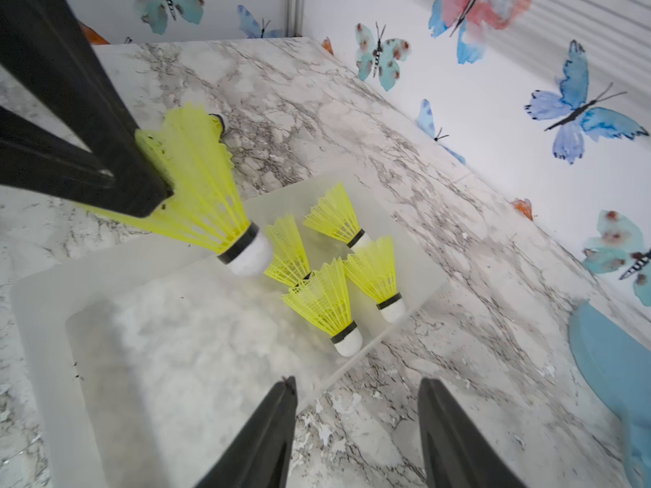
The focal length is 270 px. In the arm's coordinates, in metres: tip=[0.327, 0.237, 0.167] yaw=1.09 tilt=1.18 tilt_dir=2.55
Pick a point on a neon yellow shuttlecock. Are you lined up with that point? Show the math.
Neon yellow shuttlecock: at (200, 216)
Where the gripper would land if lowered vertically: (301, 447)
Error right in the picture: about -0.066 m
Error up in the picture: about 0.053 m
Picture right, in the arm's axes = (cos(yaw), sin(yaw)) = (cos(1.09), sin(1.09)) = (0.462, 0.887)
Picture up, in the arm's axes = (-sin(yaw), cos(yaw)) = (-0.887, 0.462)
Move = error right * picture right + error up * picture up = -0.066 * (0.462, 0.887) + 0.053 * (-0.887, 0.462) = (-0.078, -0.034) m
Target = tip + move = (0.327, 0.237) + (-0.078, -0.034) = (0.249, 0.203) m
Length of the move = sqrt((-0.078)^2 + (-0.034)^2) = 0.085 m
Lined up (within 0.02 m)? 0.085 >= 0.02, so no
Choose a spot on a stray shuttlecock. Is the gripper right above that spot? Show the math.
Stray shuttlecock: at (371, 271)
Where the gripper would land if lowered vertically: (301, 447)
Error right in the picture: about 0.047 m
Error up in the picture: about 0.127 m
Picture right, in the arm's axes = (cos(yaw), sin(yaw)) = (cos(1.09), sin(1.09)) = (0.462, 0.887)
Picture up, in the arm's axes = (-sin(yaw), cos(yaw)) = (-0.887, 0.462)
Move = error right * picture right + error up * picture up = 0.047 * (0.462, 0.887) + 0.127 * (-0.887, 0.462) = (-0.091, 0.100) m
Target = tip + move = (0.327, 0.237) + (-0.091, 0.100) = (0.236, 0.337) m
Length of the move = sqrt((-0.091)^2 + 0.100^2) = 0.135 m
Lined up (within 0.02 m)? 0.135 >= 0.02, so no
